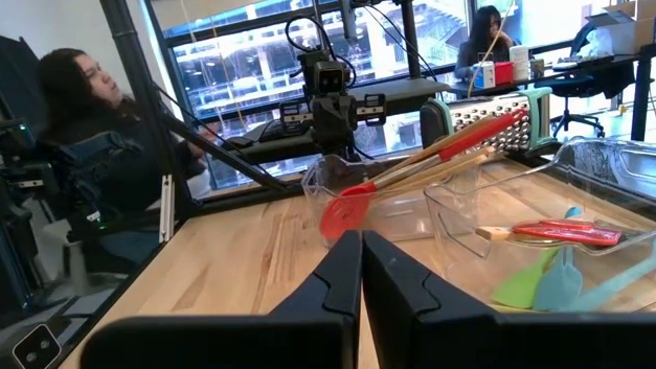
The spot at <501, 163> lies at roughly 654mm from the camera.
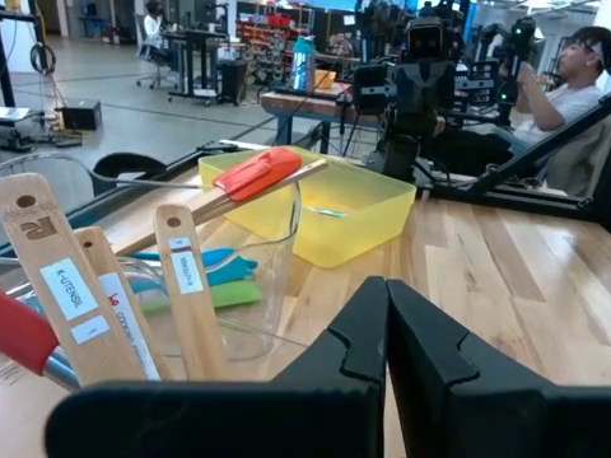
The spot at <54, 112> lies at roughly 3674mm from the camera.
